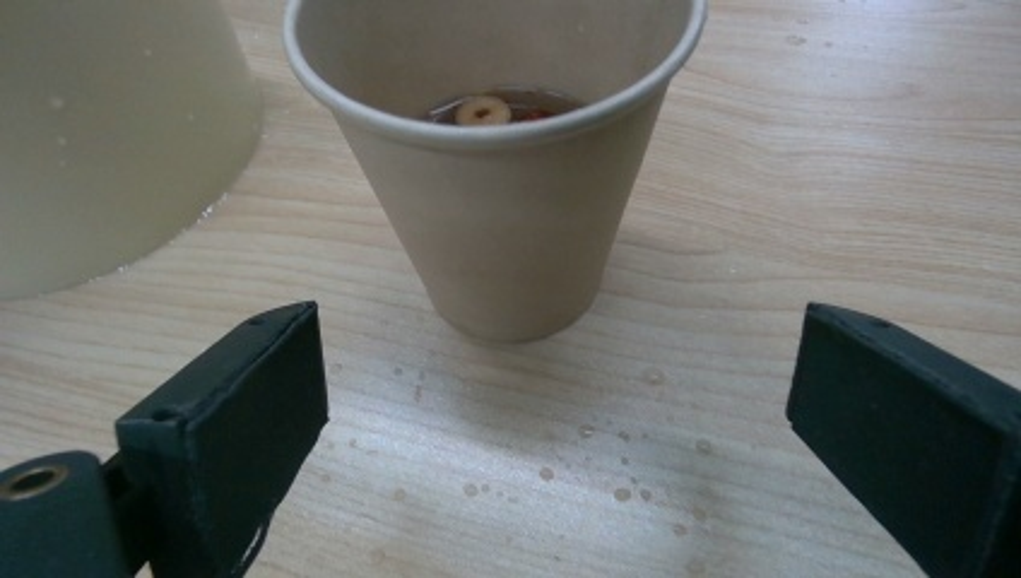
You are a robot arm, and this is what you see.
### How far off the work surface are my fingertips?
3.2 cm

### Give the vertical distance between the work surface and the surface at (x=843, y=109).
0.0 cm

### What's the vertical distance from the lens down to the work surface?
13.1 cm

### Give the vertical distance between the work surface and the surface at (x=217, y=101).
2.4 cm

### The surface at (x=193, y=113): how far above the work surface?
2.9 cm

